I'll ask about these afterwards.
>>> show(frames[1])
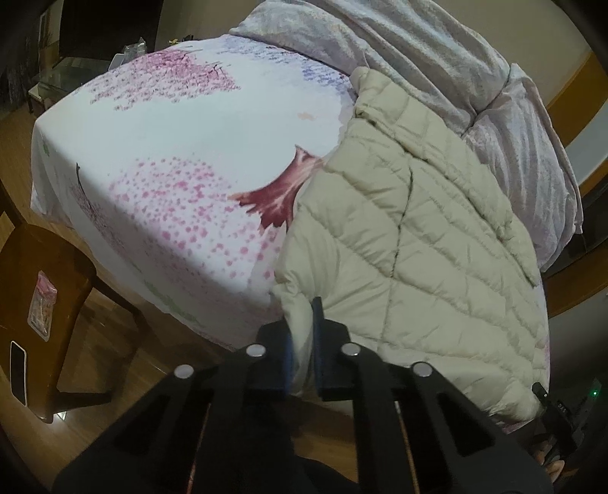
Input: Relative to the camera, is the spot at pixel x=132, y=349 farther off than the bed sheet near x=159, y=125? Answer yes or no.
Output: yes
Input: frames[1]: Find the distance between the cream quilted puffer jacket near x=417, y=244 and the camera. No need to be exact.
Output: The camera is 178 mm from the cream quilted puffer jacket near x=417, y=244.
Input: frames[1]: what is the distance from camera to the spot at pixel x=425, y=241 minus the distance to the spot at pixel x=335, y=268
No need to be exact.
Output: 45 mm farther.
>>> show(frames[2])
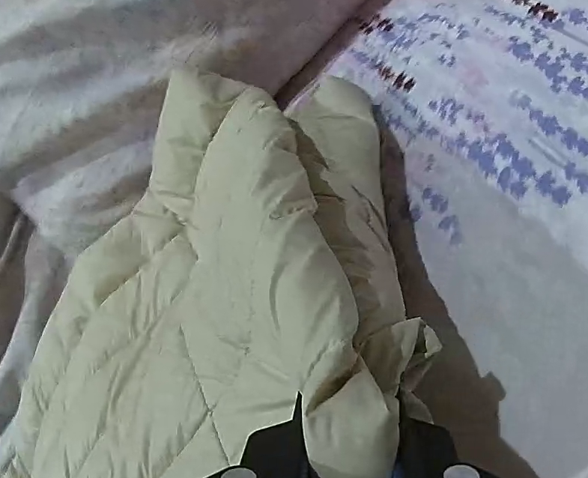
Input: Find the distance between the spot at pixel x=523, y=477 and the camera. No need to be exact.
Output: About 130 mm.
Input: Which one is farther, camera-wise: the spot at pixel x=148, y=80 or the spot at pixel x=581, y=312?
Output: That's the spot at pixel x=148, y=80.
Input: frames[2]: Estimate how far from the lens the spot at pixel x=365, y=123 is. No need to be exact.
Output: Roughly 219 mm.
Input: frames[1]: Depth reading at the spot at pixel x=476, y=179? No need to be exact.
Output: Estimated at 279 mm.
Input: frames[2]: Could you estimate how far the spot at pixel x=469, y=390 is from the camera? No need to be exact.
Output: The spot at pixel x=469, y=390 sits about 159 mm away.
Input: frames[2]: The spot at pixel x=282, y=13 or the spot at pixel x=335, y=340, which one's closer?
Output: I'd say the spot at pixel x=335, y=340.
